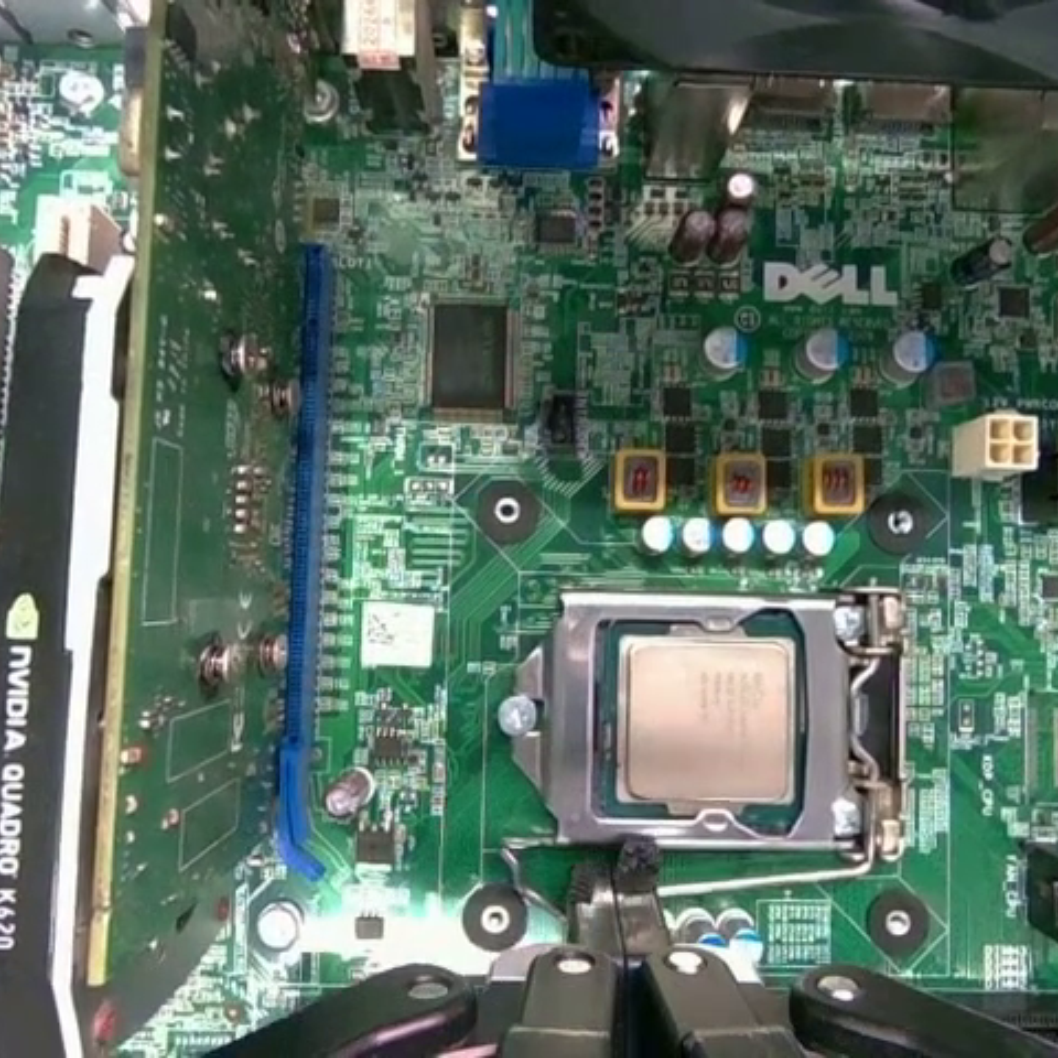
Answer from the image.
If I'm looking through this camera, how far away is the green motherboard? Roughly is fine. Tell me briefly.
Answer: Looks like 17 centimetres.
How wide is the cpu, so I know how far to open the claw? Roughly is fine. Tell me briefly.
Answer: Around 3 centimetres across.
